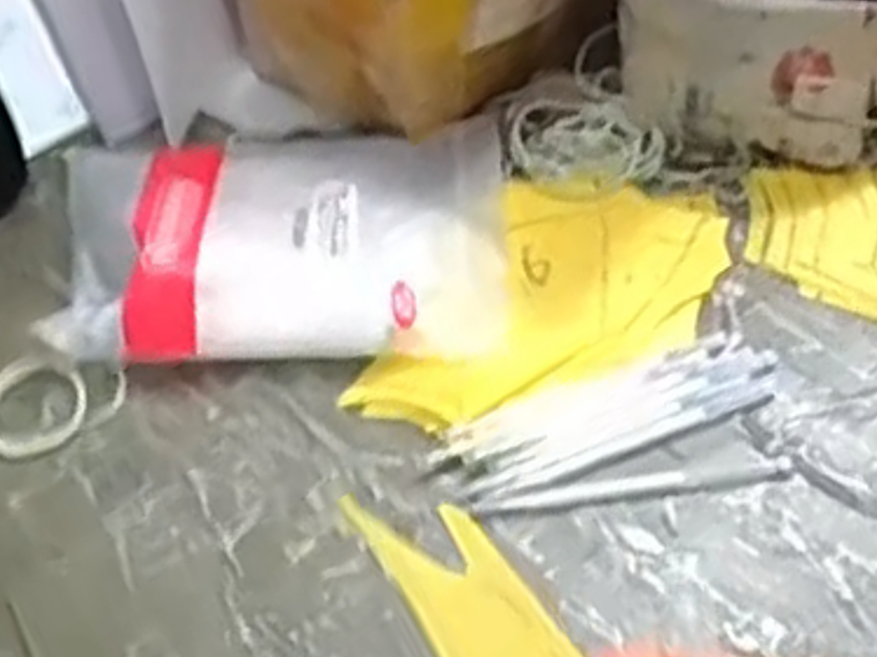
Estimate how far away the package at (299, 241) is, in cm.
58.8
